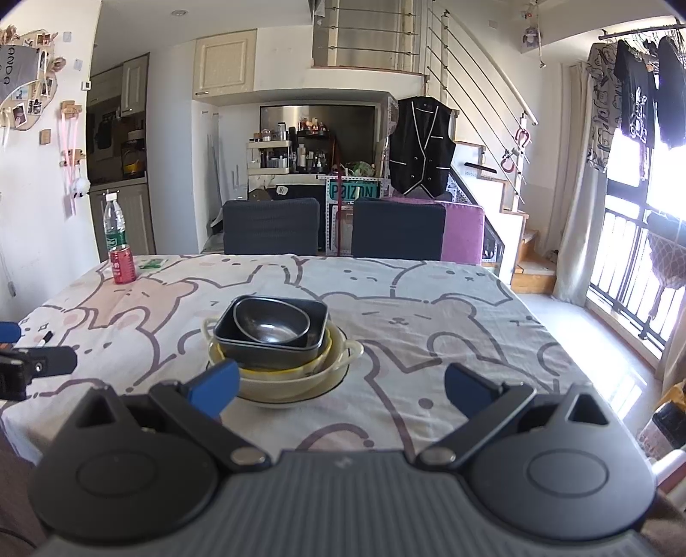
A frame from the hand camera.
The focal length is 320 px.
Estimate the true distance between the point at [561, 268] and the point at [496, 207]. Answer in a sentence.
The distance separating the point at [561, 268] and the point at [496, 207] is roughly 3.0 ft.
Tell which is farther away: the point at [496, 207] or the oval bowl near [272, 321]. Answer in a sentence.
For the point at [496, 207] versus the oval bowl near [272, 321], the deeper object is the point at [496, 207].
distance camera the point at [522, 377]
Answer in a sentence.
The point at [522, 377] lies at roughly 1.4 ft from the camera.
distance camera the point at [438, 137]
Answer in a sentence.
The distance from the camera to the point at [438, 137] is 6.4 ft.
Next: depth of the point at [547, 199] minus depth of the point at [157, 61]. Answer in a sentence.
The additional distance from the camera to the point at [547, 199], beyond the point at [157, 61], is 3.1 ft.
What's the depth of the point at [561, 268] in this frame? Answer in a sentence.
The camera is separated from the point at [561, 268] by 7.9 ft.
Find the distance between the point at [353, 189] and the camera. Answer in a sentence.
Relative to the camera, the point at [353, 189] sits at a depth of 7.2 ft.
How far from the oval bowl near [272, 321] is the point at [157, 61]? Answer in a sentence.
In the real scene, the point at [157, 61] and the oval bowl near [272, 321] are separated by 8.4 ft, point to point.
